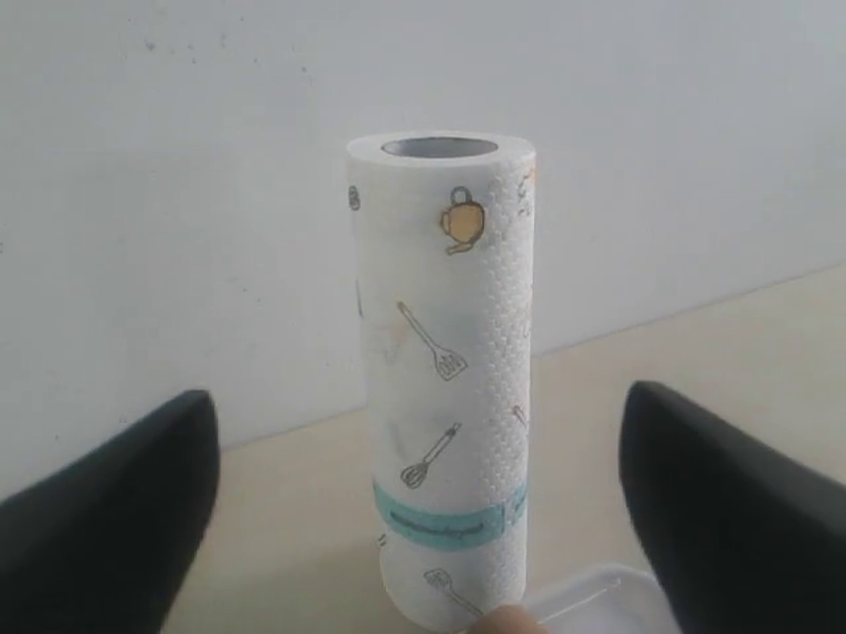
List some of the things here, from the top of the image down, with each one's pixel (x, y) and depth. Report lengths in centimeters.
- paper towel roll: [443, 223]; 24.8 cm
- clear plastic container: [604, 598]; 34.9 cm

